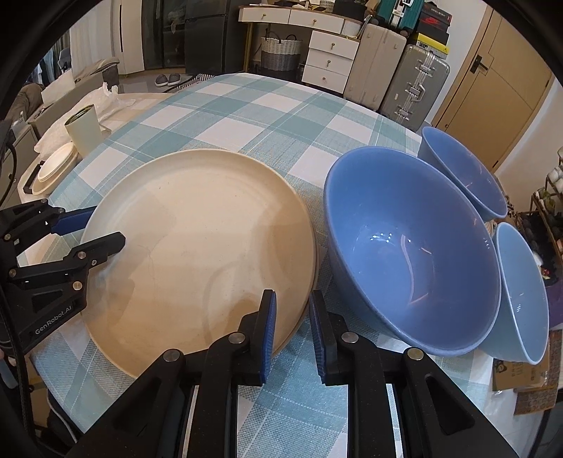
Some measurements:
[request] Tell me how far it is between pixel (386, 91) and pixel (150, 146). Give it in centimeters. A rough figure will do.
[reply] 175 cm
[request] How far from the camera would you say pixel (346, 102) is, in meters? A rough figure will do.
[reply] 0.44 m
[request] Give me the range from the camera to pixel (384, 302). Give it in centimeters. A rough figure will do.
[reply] 18 cm
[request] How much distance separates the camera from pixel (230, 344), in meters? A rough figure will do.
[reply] 0.07 m
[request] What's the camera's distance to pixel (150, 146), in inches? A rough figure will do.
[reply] 10 in
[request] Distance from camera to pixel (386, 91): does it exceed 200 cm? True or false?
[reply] False
